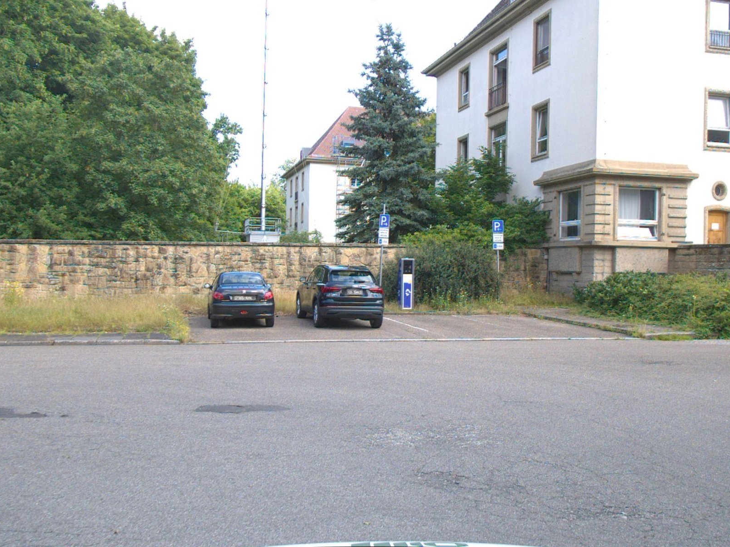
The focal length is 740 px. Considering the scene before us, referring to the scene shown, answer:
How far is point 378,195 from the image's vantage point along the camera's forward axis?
29757 millimetres

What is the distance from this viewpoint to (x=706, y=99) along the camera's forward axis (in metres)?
27.4

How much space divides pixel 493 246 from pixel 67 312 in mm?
14952

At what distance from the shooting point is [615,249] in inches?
1040

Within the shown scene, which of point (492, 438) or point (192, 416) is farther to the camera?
point (192, 416)

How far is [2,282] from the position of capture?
24.3m

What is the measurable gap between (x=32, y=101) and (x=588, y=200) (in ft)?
101

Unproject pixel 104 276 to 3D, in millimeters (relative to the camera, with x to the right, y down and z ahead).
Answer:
(-8841, 91, 25106)

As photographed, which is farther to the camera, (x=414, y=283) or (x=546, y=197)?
(x=546, y=197)

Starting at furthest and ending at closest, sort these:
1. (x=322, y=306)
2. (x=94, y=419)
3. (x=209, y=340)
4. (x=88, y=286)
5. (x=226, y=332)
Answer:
1. (x=88, y=286)
2. (x=322, y=306)
3. (x=226, y=332)
4. (x=209, y=340)
5. (x=94, y=419)

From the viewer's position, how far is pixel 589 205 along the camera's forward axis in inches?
1052

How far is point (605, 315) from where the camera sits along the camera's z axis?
22590mm

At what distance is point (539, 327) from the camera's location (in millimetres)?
20094

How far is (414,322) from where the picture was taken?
20.7 m

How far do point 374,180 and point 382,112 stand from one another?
2.95m

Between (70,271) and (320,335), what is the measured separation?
11712 mm

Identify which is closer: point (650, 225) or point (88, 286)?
point (88, 286)

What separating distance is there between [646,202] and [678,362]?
17.0 m

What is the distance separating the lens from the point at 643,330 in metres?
18.9

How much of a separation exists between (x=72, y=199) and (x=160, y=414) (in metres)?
29.2

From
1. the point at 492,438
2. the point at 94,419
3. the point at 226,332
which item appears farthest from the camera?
the point at 226,332

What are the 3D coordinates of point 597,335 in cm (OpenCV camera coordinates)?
(586, 148, 1848)

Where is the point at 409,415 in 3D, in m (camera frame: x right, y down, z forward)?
(0.45, 1.36, 7.41)
